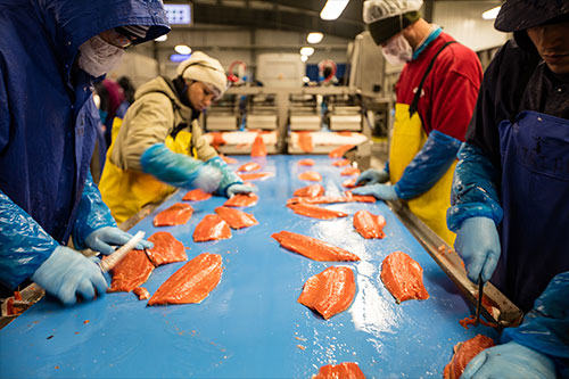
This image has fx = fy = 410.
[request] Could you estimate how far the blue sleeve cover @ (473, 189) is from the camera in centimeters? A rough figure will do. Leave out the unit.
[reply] 110
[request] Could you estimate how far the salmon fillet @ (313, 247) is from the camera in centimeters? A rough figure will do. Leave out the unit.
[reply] 124
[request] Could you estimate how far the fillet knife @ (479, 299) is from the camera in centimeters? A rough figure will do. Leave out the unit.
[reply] 91
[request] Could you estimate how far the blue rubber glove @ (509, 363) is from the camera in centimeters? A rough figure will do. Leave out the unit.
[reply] 74
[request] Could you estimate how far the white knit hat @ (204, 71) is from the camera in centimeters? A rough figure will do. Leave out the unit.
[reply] 182
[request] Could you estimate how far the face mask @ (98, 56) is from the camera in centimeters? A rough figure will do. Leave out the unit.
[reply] 111
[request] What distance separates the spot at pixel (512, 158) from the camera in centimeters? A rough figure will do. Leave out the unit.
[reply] 106
